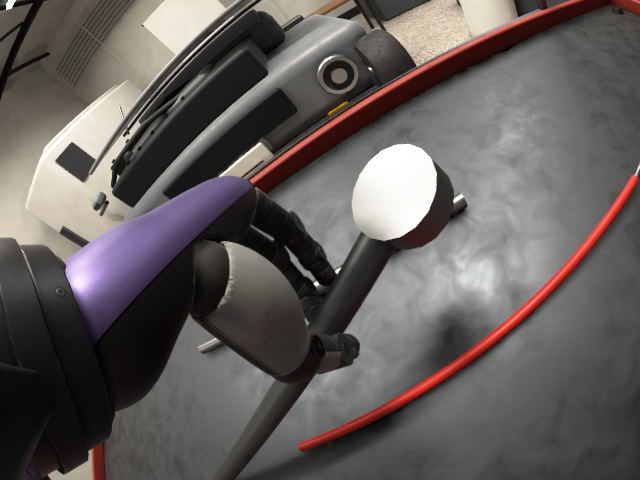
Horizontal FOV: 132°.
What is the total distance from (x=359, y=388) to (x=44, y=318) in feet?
1.354

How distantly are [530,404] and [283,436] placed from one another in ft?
1.281

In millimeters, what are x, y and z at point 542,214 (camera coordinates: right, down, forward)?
(347, -40, 336)

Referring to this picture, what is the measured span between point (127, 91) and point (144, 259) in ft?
19.518

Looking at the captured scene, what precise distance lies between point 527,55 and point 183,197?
33.80 inches

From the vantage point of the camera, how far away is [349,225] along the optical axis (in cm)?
55.5

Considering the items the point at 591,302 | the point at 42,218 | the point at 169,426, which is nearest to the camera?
the point at 591,302

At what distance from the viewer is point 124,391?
73mm

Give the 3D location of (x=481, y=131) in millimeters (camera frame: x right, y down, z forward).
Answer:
(330, -222, 473)

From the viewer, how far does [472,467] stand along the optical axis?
23.2cm

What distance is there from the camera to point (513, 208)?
1.218 ft

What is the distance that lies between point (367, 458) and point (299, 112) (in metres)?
2.160

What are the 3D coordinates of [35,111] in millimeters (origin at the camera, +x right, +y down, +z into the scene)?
(-5613, -2535, 2972)

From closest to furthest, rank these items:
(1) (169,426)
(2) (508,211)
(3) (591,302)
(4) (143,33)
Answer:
(3) (591,302) → (2) (508,211) → (1) (169,426) → (4) (143,33)

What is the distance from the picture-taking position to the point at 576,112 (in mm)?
349

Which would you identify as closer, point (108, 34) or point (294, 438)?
point (294, 438)

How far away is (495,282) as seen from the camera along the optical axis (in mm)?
342

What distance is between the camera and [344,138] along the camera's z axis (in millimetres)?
703

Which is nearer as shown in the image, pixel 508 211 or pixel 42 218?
pixel 508 211

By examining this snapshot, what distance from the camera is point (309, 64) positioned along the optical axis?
173.8 centimetres

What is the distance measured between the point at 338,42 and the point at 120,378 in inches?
84.96

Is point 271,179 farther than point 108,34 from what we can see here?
No

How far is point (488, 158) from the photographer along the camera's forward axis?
43.8 centimetres
